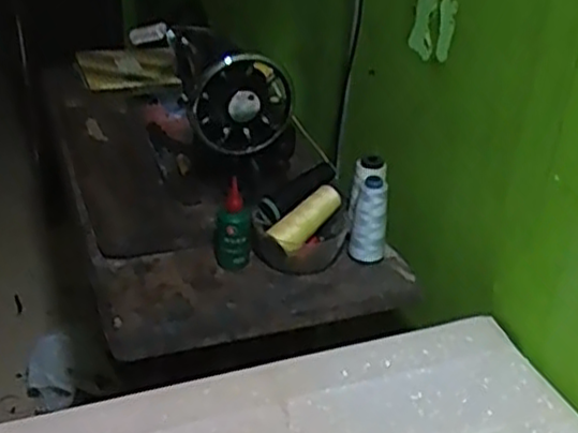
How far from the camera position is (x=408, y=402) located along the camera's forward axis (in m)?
0.786

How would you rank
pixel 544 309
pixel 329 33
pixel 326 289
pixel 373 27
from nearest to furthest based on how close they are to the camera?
pixel 544 309 < pixel 326 289 < pixel 373 27 < pixel 329 33

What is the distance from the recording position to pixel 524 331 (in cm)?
88.6

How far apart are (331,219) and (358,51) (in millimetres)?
286

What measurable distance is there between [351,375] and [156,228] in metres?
0.402

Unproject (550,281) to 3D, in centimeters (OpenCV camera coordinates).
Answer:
(28.2, 7.0, 83.9)

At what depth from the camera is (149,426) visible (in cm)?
73.5

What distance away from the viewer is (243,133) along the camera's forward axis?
1049 millimetres

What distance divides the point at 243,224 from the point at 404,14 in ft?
1.158

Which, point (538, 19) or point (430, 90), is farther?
point (430, 90)

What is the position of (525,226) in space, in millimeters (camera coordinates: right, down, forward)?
(260, 11, 856)

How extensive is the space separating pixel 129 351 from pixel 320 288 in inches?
9.97

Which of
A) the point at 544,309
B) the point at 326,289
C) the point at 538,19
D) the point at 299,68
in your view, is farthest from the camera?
the point at 299,68

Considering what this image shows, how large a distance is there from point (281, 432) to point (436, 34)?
1.733ft

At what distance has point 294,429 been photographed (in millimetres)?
752

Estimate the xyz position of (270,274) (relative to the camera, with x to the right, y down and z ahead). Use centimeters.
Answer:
(-2.3, 7.4, 98.0)

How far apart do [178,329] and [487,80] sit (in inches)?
18.22

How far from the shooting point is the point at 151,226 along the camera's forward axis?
3.560ft

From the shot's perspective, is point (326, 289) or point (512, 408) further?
point (326, 289)

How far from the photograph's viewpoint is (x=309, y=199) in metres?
1.002

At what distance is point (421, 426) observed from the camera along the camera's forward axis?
760 mm

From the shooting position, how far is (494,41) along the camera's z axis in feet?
2.884

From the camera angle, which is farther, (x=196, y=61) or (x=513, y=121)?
(x=196, y=61)
